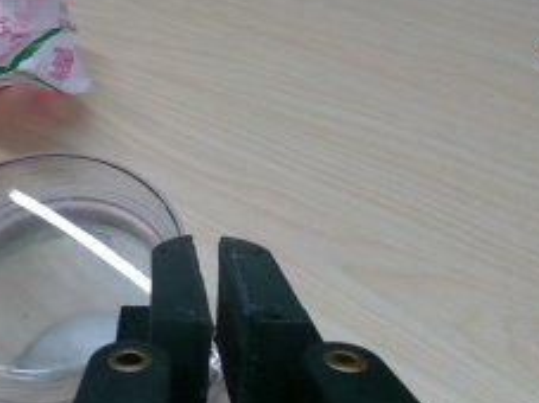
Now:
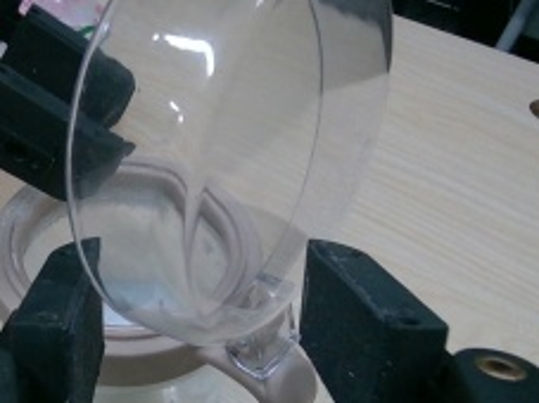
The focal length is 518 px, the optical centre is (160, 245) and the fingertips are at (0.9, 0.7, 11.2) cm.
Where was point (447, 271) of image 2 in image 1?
[444, 248]
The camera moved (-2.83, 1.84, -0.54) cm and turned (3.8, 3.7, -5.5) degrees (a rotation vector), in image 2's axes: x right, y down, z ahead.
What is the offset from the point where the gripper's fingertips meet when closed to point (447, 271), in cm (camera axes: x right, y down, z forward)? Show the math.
In image 1: (444, 248)
Lens distortion: small
Without the rotation = (444, 248) rotated by (-3.8, -3.7, 5.5) degrees = (400, 307)
Shift in x = 400 − 447 = -47 px
Pixels from centre = 400 − 160 = 240 px
Depth = (focal length × move right − pixels from centre × move ahead) / shift = (518 × (-2.83) − 240 × (-0.54)) / (-47) = (-1465.94 − (-129.6)) / (-47) = -1336.34 / (-47) = 28.4 cm
Right of the camera = (x − centre x) × depth / focal length = (447 − 160) × 28.4 / 518 = 15.7 cm
Down from the camera = (y − centre y) × depth / focal length = (271 − 245) × 28.4 / 518 = 1.4 cm
Offset = (right, down, depth) − fingertips = (15.7, 1.4, 28.4) − (0.9, 0.7, 11.2) = (14.8, 0.7, 17.2) cm
If I closed now, would that point be between the fingertips? no
